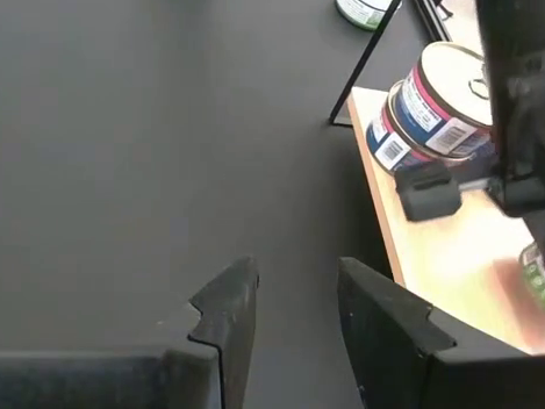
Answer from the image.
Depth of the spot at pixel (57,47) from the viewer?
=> 33.8 centimetres
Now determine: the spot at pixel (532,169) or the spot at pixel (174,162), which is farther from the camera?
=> the spot at pixel (174,162)
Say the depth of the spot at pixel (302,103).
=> 40.1 centimetres
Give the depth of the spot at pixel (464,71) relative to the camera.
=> 28.5 centimetres
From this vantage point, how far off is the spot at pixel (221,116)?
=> 35.7 centimetres
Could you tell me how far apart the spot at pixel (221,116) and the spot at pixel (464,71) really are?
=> 20.7 centimetres
